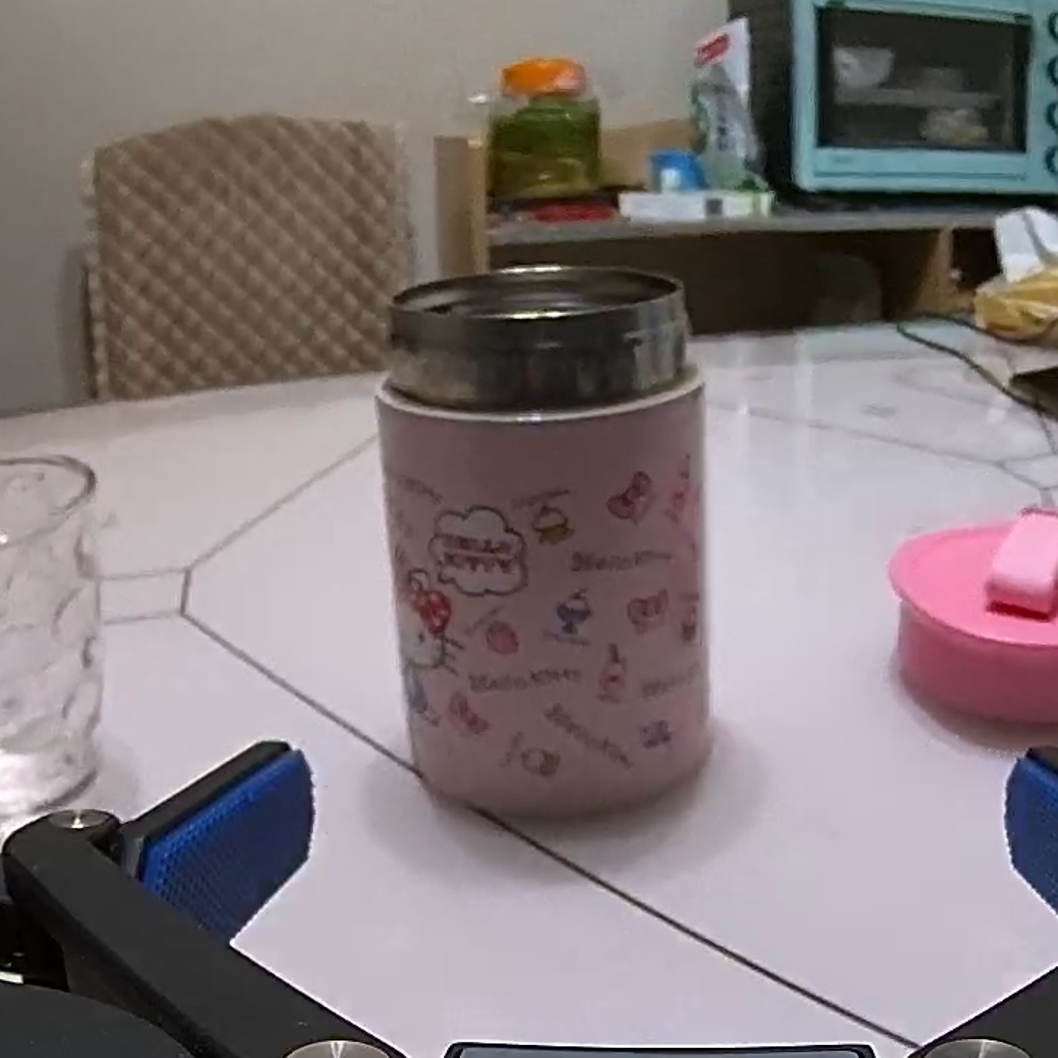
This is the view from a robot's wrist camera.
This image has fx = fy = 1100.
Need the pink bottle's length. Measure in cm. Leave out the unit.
14.7
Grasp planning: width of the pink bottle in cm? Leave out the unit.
7.8
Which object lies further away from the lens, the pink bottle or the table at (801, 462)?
table
